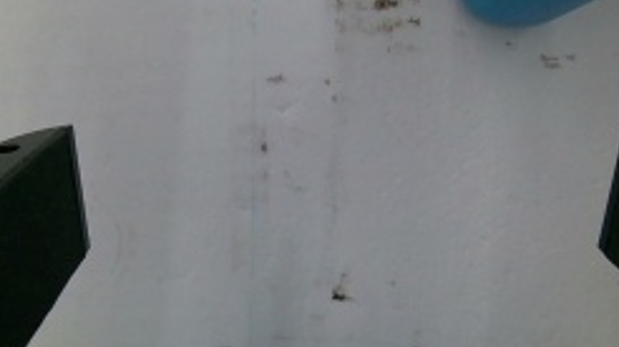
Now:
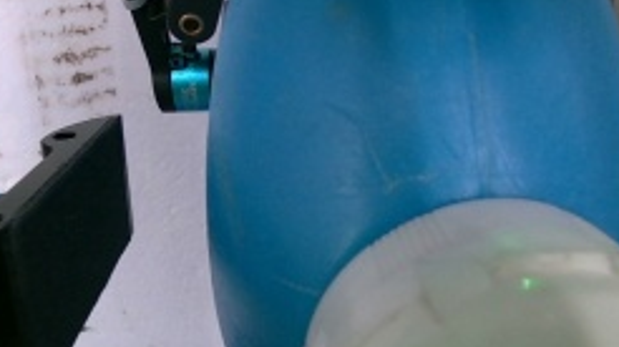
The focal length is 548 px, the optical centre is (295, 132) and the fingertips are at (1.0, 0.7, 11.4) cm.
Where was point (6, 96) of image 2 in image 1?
[301, 16]
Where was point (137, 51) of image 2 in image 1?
out of view
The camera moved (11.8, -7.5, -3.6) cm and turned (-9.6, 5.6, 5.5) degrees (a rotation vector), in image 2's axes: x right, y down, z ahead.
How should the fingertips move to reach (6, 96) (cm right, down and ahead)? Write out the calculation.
Same point in image 1: (301, 16)
Lens distortion: small
Corrected for the turn = (301, 16) rotated by (9.6, -5.6, -5.5) degrees = (230, -83)
Shift in x = 230 - 6 = 224 px
Pixels from centre = 230 - 295 = -65 px
Depth = (focal length · move right - pixels from centre · move ahead) / shift = (548 · 11.8 - (-65) · (-3.6)) / 224 = (6466.4 - 234) / 224 = 6232.4 / 224 = 27.8 cm
Right of the camera = (x - centre x) · depth / focal length = (6 - 295) · 27.8 / 548 = -14.7 cm
Down from the camera = (y - centre y) · depth / focal length = (96 - 132) · 27.8 / 548 = -1.8 cm
From the fingertips = (right, down, depth) - fingertips = (-14.7, -1.8, 27.8) - (1.0, 0.7, 11.4) = (-15.7, -2.5, 16.4) cm
Would the fingertips close on that exact spot? no
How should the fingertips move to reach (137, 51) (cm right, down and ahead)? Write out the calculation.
Same point in image 1: out of view, so can't triangulate
Depth ≈ 27.7 cm
Right of the camera = (x - centre x) · depth / focal length = (137 - 295) · 27.7 / 548 = -8.0 cm
Down from the camera = (y - centre y) · depth / focal length = (51 - 132) · 27.7 / 548 = -4.1 cm
From the fingertips = (right, down, depth) - fingertips = (-8.0, -4.1, 27.7) - (1.0, 0.7, 11.4) = (-9.0, -4.8, 16.3) cm
Would the fingertips close on that exact spot? no
